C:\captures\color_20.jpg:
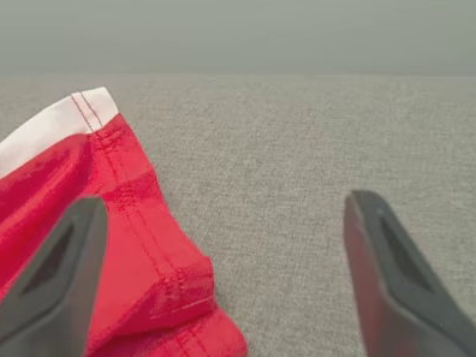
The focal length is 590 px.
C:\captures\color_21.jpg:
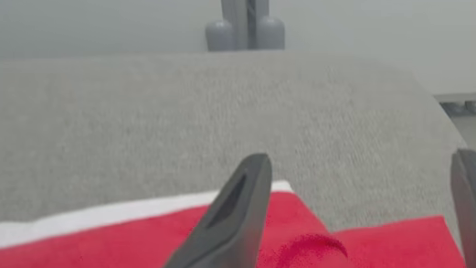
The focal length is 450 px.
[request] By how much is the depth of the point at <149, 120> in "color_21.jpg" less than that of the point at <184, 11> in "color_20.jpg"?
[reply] 38.2 centimetres
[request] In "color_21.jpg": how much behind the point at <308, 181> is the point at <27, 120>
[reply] 5.5 centimetres
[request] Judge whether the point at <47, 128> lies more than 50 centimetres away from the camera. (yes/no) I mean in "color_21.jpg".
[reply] no
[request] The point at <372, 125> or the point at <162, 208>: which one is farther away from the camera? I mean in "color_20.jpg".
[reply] the point at <372, 125>
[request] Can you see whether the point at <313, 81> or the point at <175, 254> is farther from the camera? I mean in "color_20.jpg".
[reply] the point at <313, 81>
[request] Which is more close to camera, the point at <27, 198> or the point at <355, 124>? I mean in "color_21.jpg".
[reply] the point at <27, 198>
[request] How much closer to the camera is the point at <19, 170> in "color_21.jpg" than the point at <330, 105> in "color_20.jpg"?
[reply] 5.2 centimetres
